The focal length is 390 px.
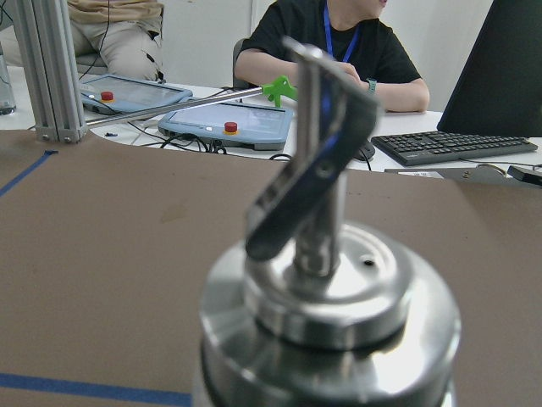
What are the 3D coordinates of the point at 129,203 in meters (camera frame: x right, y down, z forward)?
(-0.174, 0.002, 0.479)

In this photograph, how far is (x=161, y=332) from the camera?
32.5cm

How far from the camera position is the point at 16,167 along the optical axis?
523mm

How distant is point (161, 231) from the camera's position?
1.444ft

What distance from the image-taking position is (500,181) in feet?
2.363

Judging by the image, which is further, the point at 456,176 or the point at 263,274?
the point at 456,176

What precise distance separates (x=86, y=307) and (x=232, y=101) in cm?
82.9

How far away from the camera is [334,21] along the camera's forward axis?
115.3 cm

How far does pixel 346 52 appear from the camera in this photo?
1.179m

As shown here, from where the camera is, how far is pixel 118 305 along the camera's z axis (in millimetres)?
345

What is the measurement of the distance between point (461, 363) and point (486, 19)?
51.4cm

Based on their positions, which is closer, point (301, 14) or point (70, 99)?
point (70, 99)

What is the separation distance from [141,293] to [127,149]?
30.7 centimetres

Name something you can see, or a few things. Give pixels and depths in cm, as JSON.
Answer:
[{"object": "keyboard", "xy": [448, 147], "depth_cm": 95.9}, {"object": "person", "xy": [338, 43], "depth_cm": 117.6}]

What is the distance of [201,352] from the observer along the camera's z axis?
0.154 metres

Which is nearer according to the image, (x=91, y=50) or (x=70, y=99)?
(x=70, y=99)

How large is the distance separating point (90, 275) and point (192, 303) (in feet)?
0.342

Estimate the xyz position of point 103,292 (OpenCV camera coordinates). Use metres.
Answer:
(-0.153, 0.082, 0.355)
